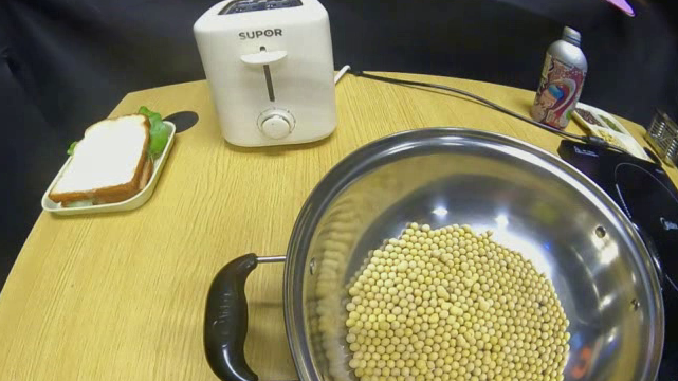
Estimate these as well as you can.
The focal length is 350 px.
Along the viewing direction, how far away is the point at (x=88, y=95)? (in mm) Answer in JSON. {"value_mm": 476}
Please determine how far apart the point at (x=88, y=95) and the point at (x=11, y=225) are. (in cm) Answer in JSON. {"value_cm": 32.4}
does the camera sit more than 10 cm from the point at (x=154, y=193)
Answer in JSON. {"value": true}
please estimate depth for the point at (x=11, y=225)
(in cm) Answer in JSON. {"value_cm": 41.3}
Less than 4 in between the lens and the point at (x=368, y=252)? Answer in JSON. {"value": false}
